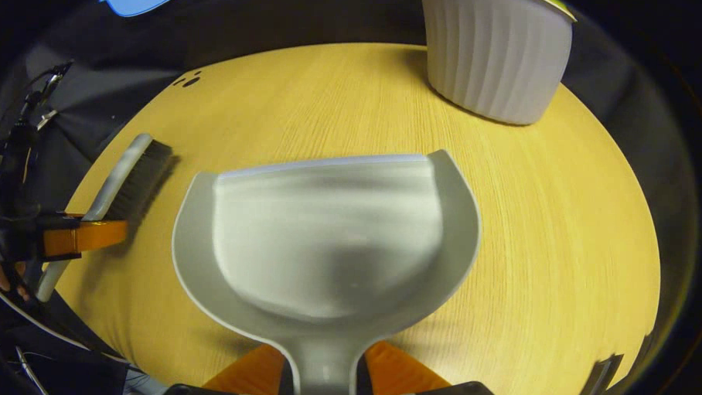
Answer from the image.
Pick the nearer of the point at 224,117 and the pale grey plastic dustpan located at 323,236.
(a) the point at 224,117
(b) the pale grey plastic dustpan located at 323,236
b
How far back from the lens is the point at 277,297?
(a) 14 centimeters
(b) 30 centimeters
a
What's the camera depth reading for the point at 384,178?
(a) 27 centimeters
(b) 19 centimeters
b
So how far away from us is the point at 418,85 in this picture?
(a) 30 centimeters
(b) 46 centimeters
a
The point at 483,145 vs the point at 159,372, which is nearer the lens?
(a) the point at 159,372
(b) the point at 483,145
a
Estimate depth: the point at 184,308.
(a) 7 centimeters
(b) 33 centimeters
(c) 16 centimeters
c
